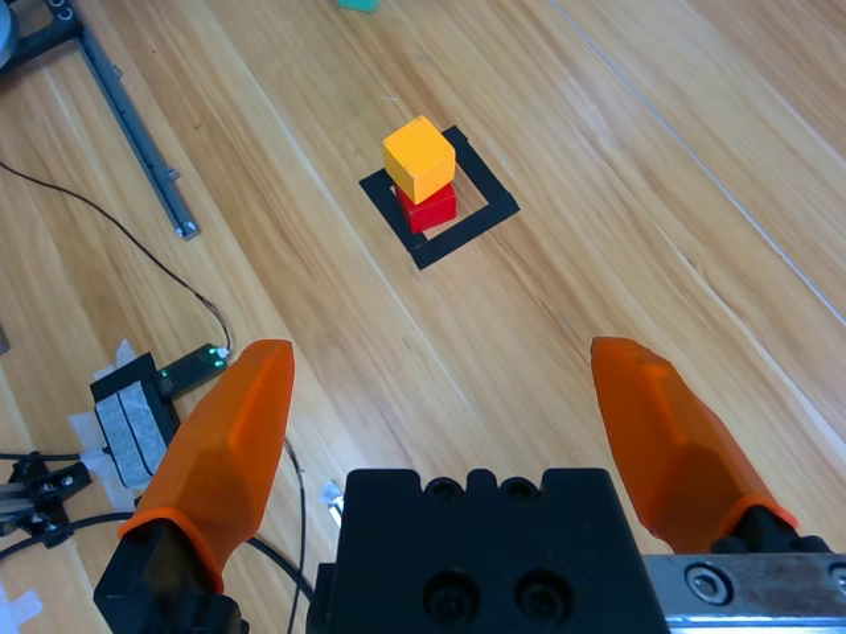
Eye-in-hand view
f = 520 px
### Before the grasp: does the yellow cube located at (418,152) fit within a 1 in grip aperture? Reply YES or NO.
NO.

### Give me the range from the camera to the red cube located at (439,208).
41.9 cm.

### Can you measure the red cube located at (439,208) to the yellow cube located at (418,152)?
5.6 cm.

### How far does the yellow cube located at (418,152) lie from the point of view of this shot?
37.4 cm.

